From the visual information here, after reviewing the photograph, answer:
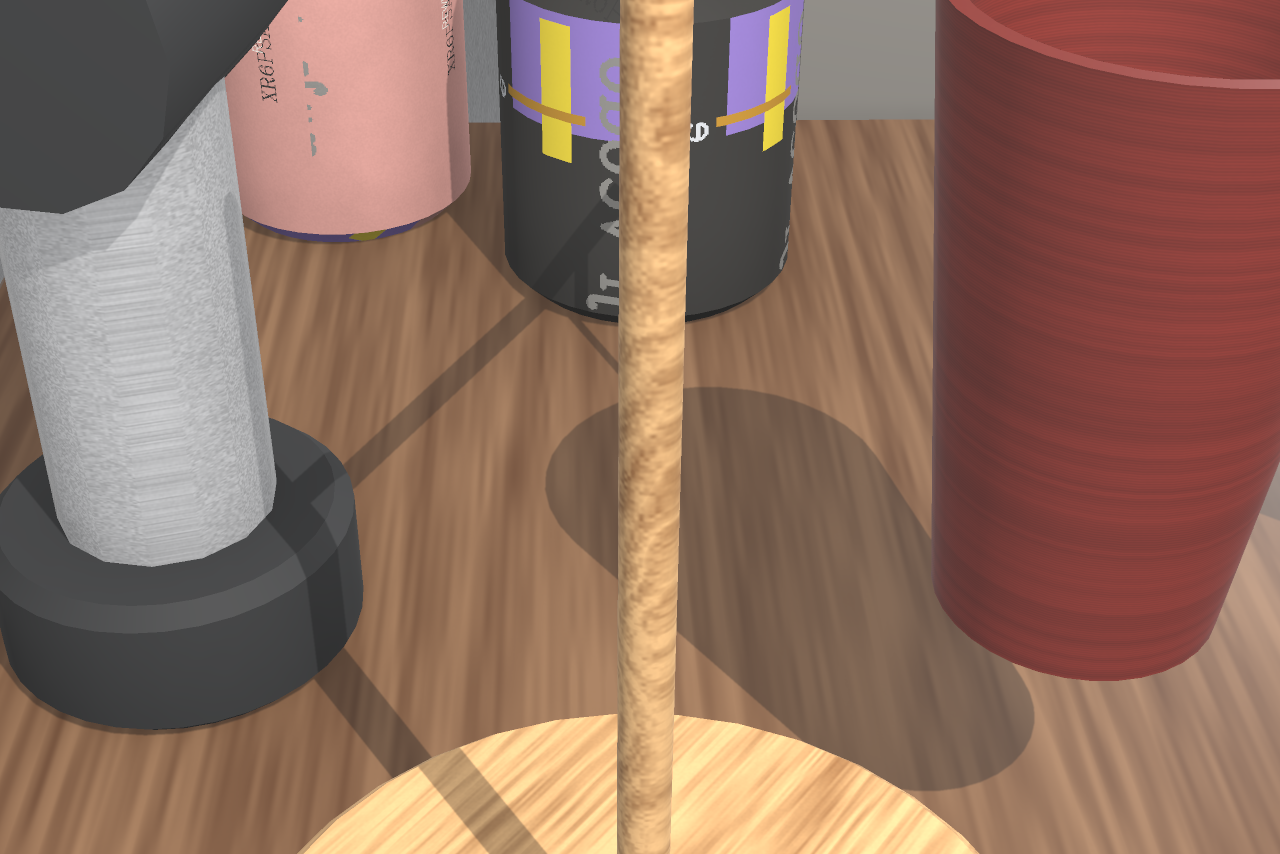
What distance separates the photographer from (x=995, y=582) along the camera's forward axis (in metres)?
0.306

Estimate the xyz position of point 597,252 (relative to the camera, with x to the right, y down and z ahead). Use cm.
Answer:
(-1.2, -5.0, 51.4)

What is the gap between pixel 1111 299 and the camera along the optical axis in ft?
0.855

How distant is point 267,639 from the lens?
1.257 feet

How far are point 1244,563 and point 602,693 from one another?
0.164 m

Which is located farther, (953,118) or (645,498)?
(953,118)

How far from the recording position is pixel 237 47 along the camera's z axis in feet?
1.109

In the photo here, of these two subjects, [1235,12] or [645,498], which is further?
[1235,12]

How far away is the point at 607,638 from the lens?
1.367 feet

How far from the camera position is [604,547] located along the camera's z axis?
0.445m

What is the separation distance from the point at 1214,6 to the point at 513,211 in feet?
0.882

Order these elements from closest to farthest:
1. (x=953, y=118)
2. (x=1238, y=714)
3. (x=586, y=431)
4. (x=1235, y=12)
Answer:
(x=953, y=118), (x=1235, y=12), (x=1238, y=714), (x=586, y=431)

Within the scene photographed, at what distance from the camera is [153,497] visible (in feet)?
1.220

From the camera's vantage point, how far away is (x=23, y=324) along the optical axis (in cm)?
35.6

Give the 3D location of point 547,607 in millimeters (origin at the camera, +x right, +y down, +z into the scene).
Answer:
(-22, 43, 426)

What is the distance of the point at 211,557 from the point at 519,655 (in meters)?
0.074

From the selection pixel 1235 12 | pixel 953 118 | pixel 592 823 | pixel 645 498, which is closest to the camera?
pixel 645 498

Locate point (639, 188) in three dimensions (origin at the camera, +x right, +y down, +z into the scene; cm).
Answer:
(0.0, -2.9, 22.1)

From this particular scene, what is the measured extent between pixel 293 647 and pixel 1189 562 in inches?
7.57

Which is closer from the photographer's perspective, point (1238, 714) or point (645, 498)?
point (645, 498)

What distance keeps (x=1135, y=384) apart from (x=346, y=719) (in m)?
0.199

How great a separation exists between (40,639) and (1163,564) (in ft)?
0.751

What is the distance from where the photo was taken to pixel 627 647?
26.5cm
